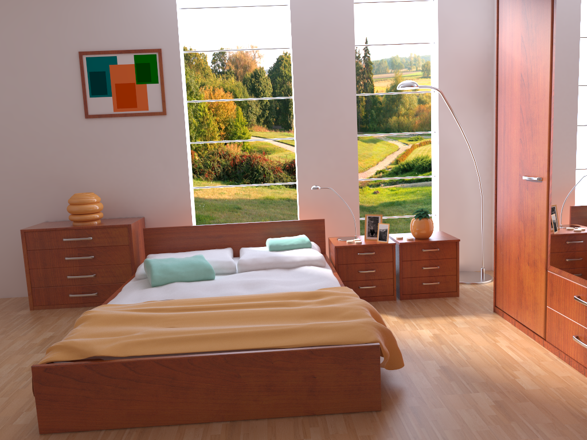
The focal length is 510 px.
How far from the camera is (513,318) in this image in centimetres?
309

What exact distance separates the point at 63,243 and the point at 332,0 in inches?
111

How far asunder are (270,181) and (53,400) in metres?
4.46

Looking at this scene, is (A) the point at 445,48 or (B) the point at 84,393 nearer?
(B) the point at 84,393

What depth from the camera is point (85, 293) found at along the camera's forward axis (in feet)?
12.7

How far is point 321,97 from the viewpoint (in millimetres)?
4151

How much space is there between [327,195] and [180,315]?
2081mm

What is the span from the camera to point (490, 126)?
4255mm

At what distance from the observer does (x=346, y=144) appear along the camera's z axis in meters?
4.21

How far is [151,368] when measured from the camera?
2.08m

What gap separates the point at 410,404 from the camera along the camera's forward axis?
7.24ft

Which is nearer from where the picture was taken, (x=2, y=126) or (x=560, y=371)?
(x=560, y=371)

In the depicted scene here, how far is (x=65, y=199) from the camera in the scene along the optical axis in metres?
4.16

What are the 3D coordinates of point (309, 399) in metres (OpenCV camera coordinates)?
(0.07, 0.75, 2.14)

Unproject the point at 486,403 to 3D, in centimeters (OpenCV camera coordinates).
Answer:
(83, 79, 219)

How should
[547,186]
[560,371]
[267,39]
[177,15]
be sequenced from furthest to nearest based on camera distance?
[267,39] > [177,15] > [547,186] > [560,371]

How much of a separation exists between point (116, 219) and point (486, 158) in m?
3.12

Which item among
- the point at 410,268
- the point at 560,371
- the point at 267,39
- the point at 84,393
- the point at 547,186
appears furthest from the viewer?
the point at 267,39

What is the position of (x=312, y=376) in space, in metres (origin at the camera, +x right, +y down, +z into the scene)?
(0.08, 0.65, 2.12)

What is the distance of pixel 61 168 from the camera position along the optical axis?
13.5ft

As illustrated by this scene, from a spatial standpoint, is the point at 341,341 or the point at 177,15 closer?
the point at 341,341

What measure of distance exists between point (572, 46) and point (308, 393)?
198cm

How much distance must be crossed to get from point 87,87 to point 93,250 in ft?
4.28
